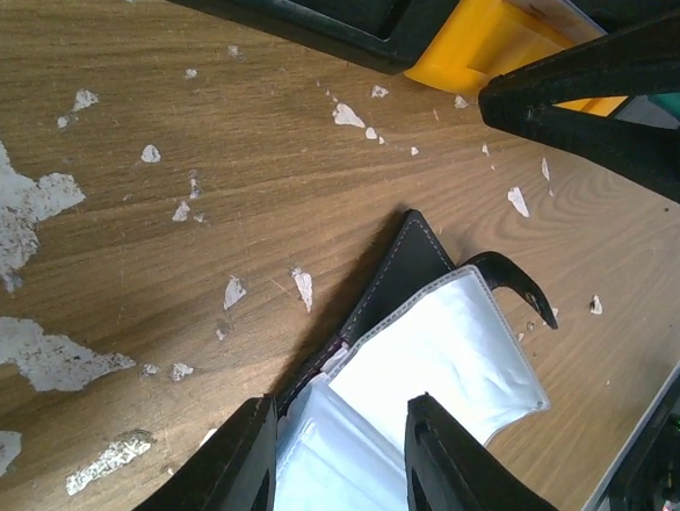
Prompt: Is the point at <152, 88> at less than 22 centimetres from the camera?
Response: yes

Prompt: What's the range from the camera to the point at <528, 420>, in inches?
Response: Close to 9.5 inches.

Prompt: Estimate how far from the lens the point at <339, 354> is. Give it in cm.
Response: It's 14.4 centimetres away.

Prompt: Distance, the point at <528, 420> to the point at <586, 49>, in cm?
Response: Around 19.1 centimetres, point to point.

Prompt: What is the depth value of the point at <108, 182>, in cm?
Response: Looks like 10.6 centimetres.

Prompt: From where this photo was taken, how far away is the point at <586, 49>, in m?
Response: Maybe 0.119 metres.

